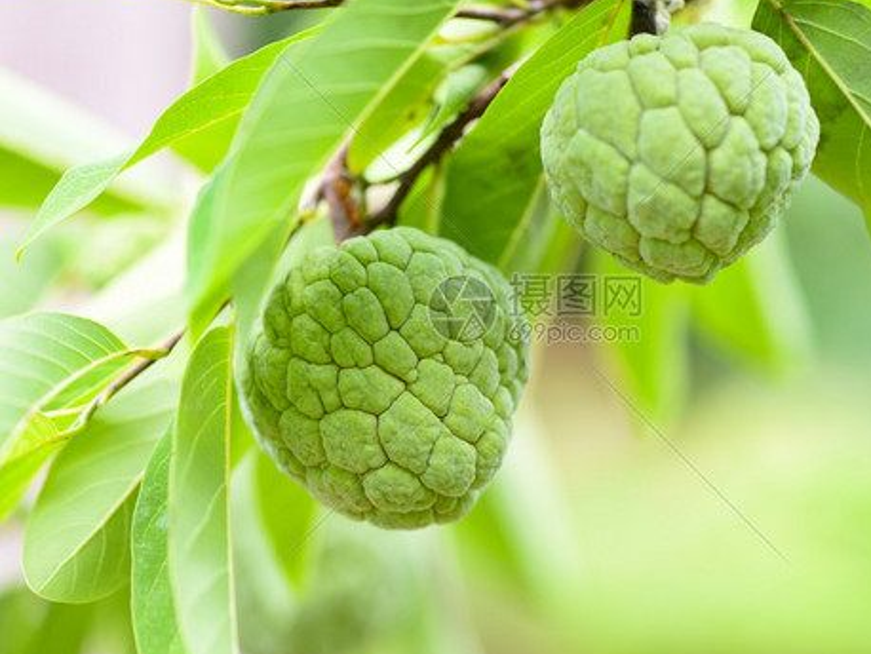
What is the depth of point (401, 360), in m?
0.567
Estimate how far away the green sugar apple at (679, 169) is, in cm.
52.4
